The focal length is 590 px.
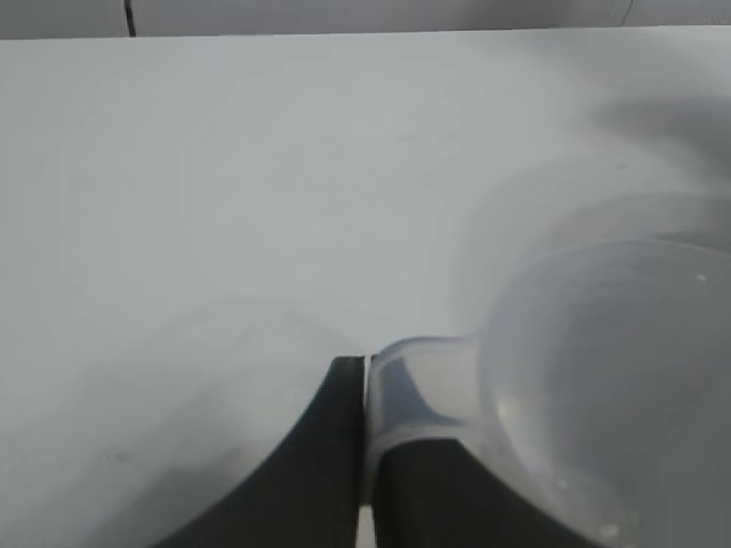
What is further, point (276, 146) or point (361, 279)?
point (276, 146)

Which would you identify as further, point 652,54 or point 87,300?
point 652,54

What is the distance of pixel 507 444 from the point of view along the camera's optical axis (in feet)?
0.61

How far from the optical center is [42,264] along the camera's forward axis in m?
0.21

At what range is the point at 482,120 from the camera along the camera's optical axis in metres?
0.32

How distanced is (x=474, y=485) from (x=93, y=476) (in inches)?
5.02

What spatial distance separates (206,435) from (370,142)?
170 mm

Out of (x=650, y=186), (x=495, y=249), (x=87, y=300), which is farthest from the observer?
(x=650, y=186)

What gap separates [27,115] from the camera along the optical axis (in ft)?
0.90

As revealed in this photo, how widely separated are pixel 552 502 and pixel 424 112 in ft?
0.70

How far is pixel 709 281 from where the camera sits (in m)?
0.25

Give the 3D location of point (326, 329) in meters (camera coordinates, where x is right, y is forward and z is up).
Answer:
(-0.016, 0.205, -0.024)

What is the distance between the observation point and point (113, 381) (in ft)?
0.59

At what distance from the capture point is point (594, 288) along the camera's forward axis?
238 millimetres

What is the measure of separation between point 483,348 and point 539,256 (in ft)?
0.19

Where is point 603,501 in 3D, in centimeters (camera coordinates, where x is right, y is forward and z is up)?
(6.9, 17.8, -7.3)

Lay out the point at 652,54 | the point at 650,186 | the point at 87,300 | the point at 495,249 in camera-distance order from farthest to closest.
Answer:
the point at 652,54 > the point at 650,186 > the point at 495,249 > the point at 87,300

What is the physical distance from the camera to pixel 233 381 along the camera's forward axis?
0.19 m

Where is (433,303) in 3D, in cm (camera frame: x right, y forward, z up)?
(2.3, 22.0, -1.6)

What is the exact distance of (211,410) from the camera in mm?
178

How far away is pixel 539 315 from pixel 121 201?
172mm

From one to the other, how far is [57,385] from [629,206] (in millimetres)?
247

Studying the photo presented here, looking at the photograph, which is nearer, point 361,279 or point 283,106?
point 361,279
